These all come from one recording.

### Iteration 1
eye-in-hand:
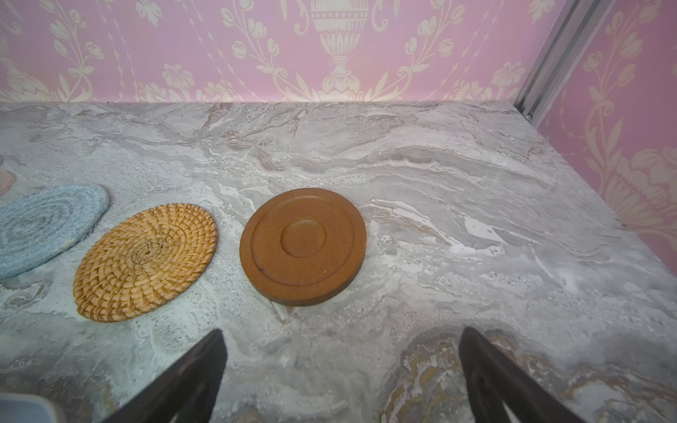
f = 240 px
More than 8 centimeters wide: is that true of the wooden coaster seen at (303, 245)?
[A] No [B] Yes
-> B

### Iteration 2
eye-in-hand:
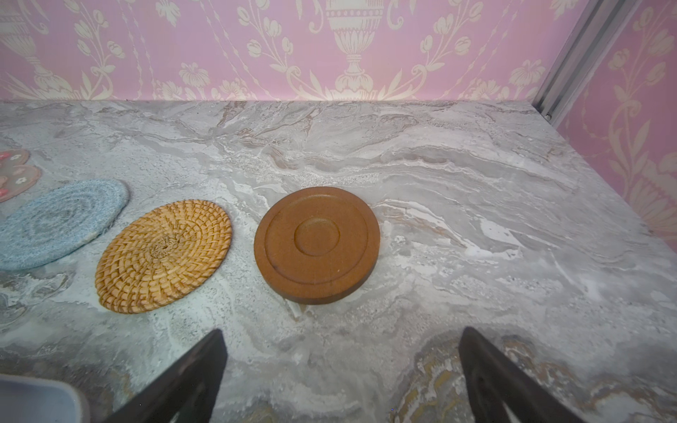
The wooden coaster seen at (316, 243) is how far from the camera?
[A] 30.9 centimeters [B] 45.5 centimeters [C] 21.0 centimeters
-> C

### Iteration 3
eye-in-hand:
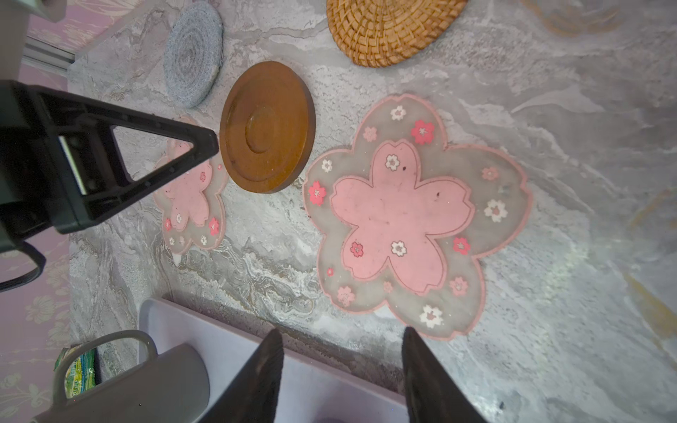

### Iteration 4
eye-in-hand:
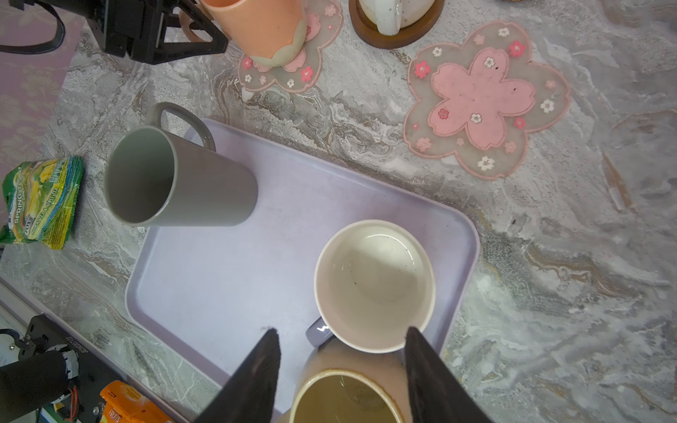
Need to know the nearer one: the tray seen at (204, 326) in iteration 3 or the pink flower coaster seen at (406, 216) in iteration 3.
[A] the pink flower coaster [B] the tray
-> A
